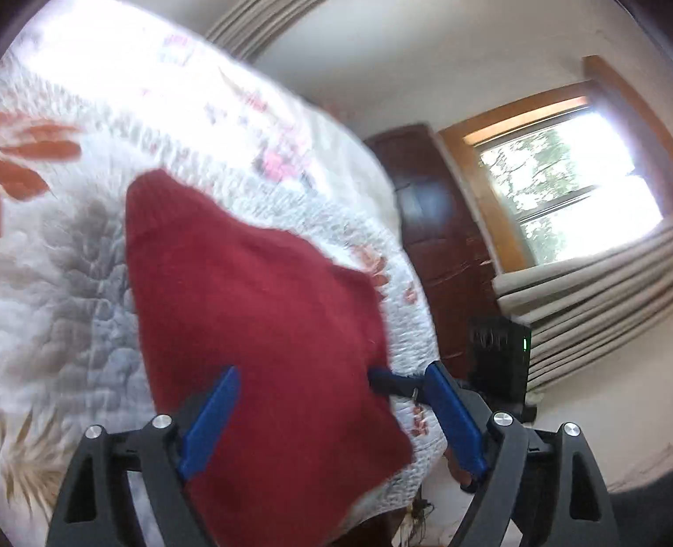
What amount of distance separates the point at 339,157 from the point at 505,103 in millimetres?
1209

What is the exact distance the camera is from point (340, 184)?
101.8cm

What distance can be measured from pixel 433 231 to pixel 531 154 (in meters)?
0.871

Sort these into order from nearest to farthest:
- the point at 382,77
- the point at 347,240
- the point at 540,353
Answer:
1. the point at 347,240
2. the point at 540,353
3. the point at 382,77

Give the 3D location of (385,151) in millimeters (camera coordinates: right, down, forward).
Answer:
(286, -717, 1453)

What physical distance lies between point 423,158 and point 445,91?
661 mm

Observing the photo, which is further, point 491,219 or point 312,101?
point 312,101

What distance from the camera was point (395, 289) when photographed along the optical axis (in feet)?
2.109

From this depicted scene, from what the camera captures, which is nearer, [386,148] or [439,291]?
[439,291]

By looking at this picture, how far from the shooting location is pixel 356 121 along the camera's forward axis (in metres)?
1.737

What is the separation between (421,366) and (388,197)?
0.817 metres

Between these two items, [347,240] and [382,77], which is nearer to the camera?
[347,240]

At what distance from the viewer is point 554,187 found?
1099 millimetres

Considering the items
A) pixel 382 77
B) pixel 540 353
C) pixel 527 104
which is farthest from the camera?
pixel 382 77

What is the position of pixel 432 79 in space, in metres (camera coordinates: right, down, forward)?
(0.691, -1.400, 1.482)

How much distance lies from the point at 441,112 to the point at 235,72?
125.8 cm

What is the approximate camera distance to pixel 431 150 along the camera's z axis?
1358 mm

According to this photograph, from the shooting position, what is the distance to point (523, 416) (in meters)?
0.183

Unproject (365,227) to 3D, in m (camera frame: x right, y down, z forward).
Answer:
(0.066, -0.102, 0.600)

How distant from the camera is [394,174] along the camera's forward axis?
4.564 feet

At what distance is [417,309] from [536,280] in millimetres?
707

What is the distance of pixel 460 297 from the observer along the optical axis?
1.119 m

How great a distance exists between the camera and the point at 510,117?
1.175m
